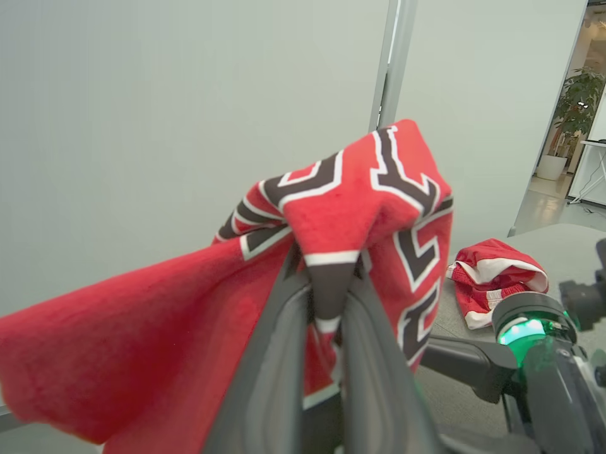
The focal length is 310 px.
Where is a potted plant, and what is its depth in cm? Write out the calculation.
Pixel: (575, 111)
Endpoints: (552, 179), (589, 67)
Span in pixels = √((589 - 552)² + (179 - 67)²) = 118 px
Real span ≈ 136.9 cm
Depth = focal length × real span / span in pixels = 310 × 136.9 / 118 = 359.7 cm
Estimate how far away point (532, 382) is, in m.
0.14
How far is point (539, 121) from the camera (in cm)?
121.8
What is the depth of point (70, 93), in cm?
42.1
